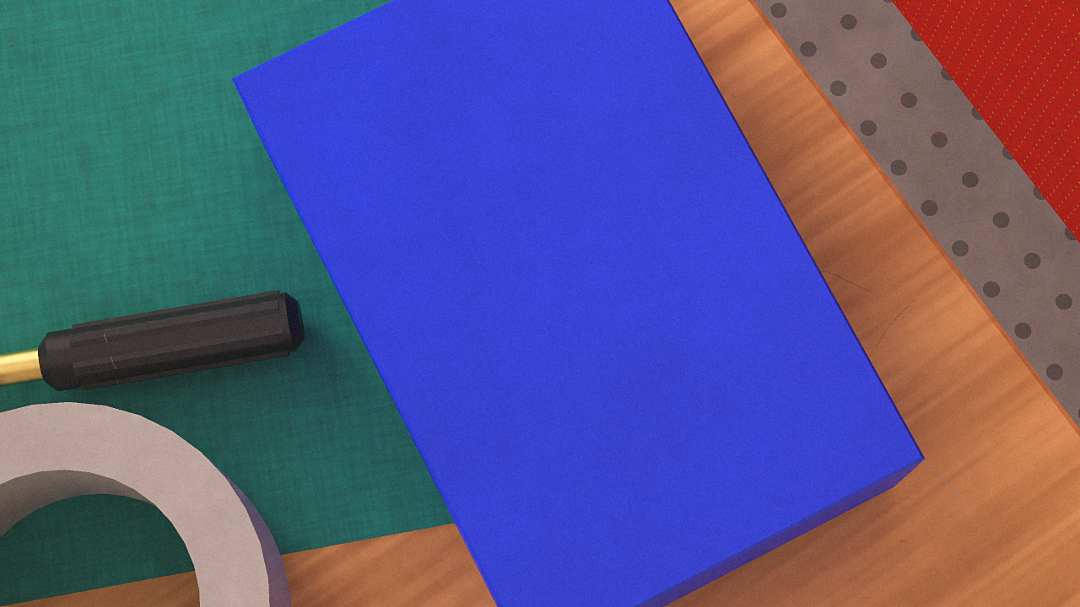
Operator: depth from camera for the screwdriver near (160, 343)
I need it in millimeters. Roughly is fine. Digits only.
Robot: 614
Operator: How far does the camera sit from the spot at pixel (16, 116), in millimeters? Roughly is fine. Digits only.
Robot: 648
Operator: If I drew a straight line from the screwdriver near (160, 343) to the spot at pixel (756, 507), how long would it be, in millimeters? Roughly is fine. Digits only.
Robot: 177
Operator: At what distance from the camera does the spot at pixel (758, 352) appear, in millimeters? Roughly is fine. Digits only.
Robot: 572
Operator: What's the z-distance of the spot at pixel (798, 459) from the camera, in millimeters? Roughly is fine. Digits only.
Robot: 566
Operator: Estimate depth: the spot at pixel (756, 507). I need it in millimeters. Roughly is fine. Digits only.
Robot: 563
Operator: i need the depth for the spot at pixel (13, 437)
I need it in millimeters. Roughly is fine. Digits only.
Robot: 578
